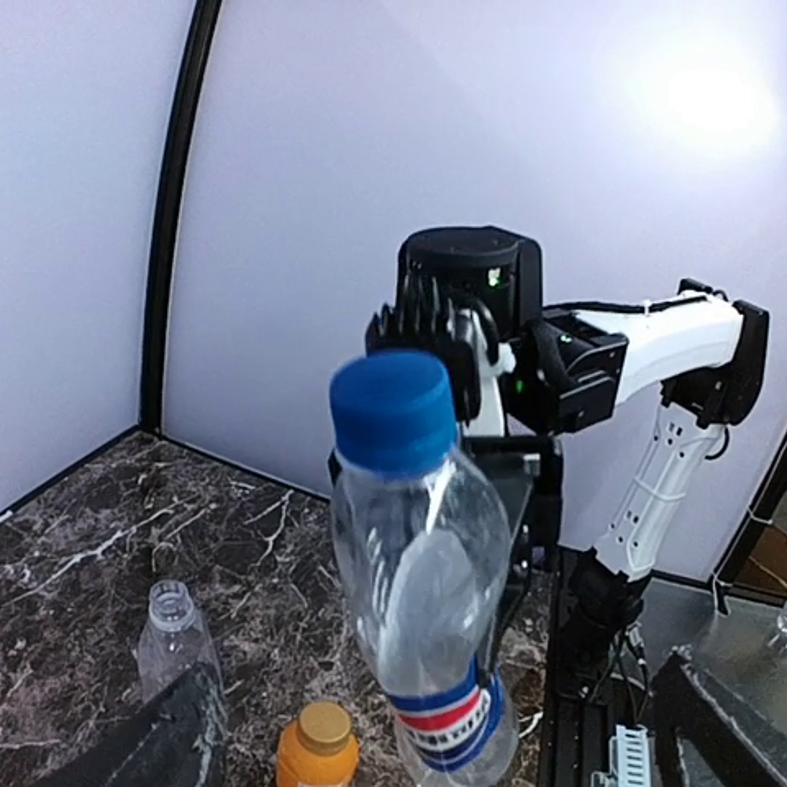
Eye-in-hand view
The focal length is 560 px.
Is `depth(the blue cap at [389, 397]) - depth(the orange bottle at [317, 745])` positive or negative? negative
Pushing a blind up over this picture from the bottom, which disappears first: the blue cap at [389, 397] or the orange bottle at [317, 745]? the orange bottle
If they were exactly equal in size, which would fill more of the frame: the orange bottle at [317, 745] or the blue cap at [389, 397]? the blue cap
Printing this photo line by line beginning at the top, would the blue cap at [389, 397] start printing earlier than the orange bottle at [317, 745]? yes
If I tell the robot to shift its gripper leftward in the camera frame, will that help it reach the orange bottle at [317, 745]? yes
